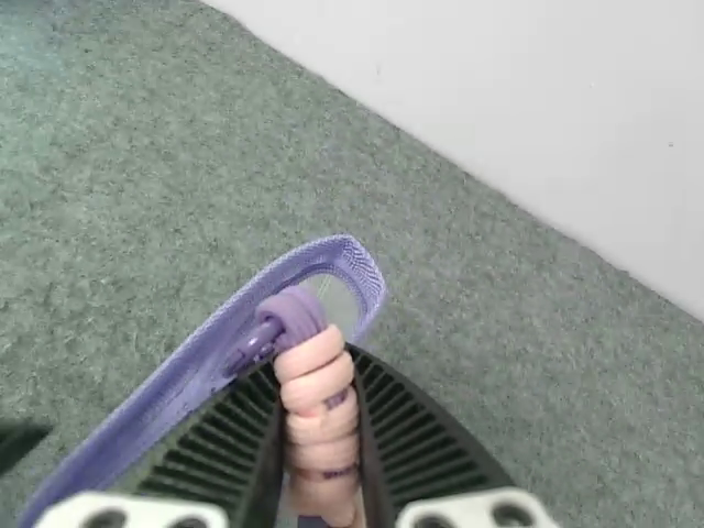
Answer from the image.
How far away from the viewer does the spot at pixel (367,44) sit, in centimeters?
Roughly 44.8 centimeters
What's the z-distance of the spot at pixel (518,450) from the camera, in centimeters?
Roughly 37.7 centimeters
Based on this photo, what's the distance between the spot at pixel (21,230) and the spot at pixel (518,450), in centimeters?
Roughly 39.3 centimeters
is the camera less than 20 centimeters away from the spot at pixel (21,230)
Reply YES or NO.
NO
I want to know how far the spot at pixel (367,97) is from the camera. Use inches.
Roughly 19.3 inches
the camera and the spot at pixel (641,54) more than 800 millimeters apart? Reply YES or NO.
NO
